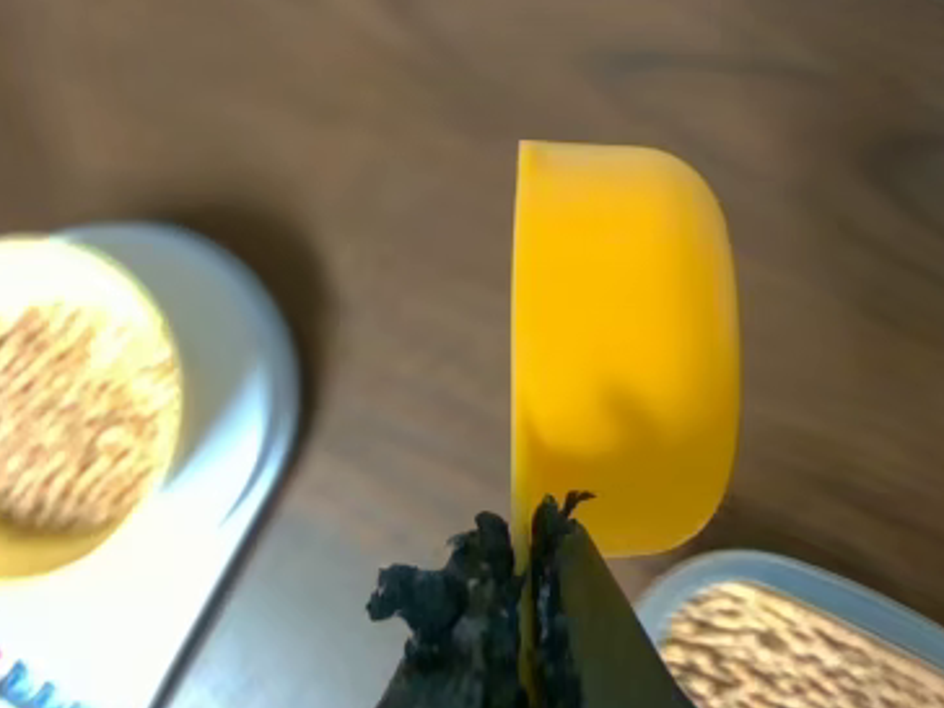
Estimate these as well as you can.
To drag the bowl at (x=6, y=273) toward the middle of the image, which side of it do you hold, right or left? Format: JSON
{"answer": "right"}

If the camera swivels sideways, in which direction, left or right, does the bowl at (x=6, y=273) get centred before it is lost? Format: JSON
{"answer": "left"}

